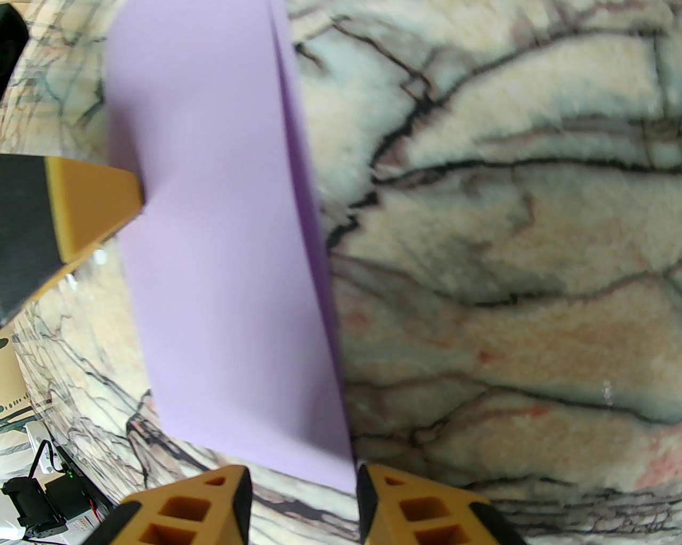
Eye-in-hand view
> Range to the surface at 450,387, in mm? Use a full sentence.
The estimated depth of the surface at 450,387 from the camera is 76 mm.
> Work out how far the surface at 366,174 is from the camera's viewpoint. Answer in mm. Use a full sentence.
The surface at 366,174 is at a depth of 77 mm.
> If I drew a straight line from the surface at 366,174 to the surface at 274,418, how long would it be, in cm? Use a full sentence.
Measured in 3D, the distance from the surface at 366,174 to the surface at 274,418 is 7.9 cm.
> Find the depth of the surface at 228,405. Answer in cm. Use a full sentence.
The camera sees the surface at 228,405 at a depth of 12.0 cm.
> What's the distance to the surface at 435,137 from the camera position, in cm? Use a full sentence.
From the lens, the surface at 435,137 is about 6.7 cm away.
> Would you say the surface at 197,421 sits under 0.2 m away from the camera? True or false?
true
